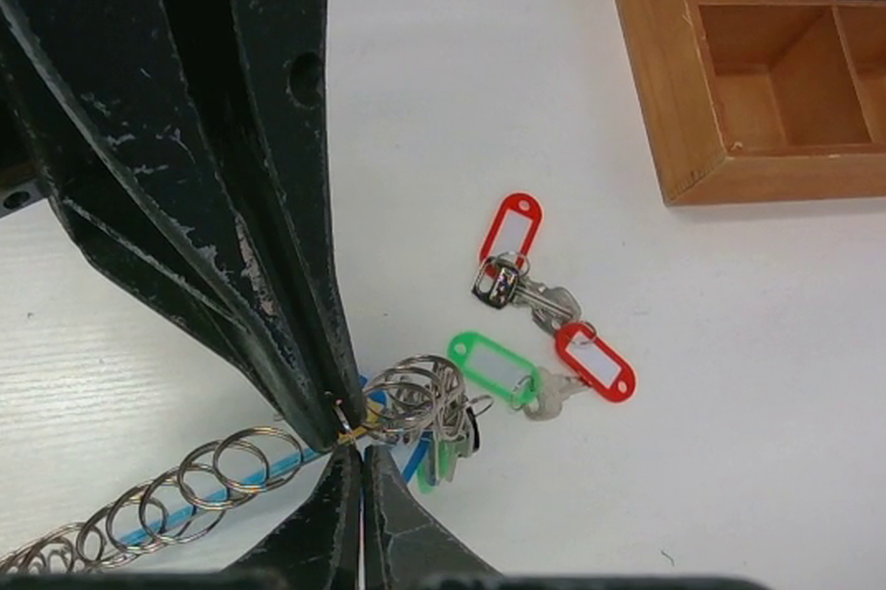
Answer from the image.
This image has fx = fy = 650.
(1) In an image editor, if I drag the green tag seen at (488, 364) horizontally until it overlaps the gripper, which direction, left or right, do I drag?
Solution: left
(2) If I push the wooden compartment tray seen at (771, 83) from its left side, will it move away from the centre or toward the centre of the photo?
Solution: away from the centre
